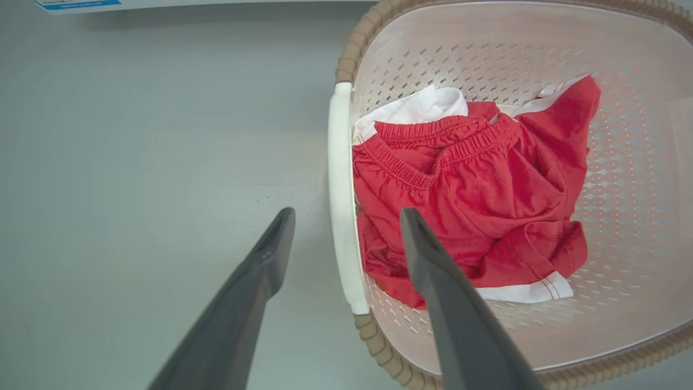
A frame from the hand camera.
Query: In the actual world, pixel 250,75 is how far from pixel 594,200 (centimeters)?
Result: Looks like 37.4cm.
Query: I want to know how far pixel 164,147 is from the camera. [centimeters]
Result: Roughly 25.4cm.
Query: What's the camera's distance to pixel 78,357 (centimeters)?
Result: It's about 23.6cm away.
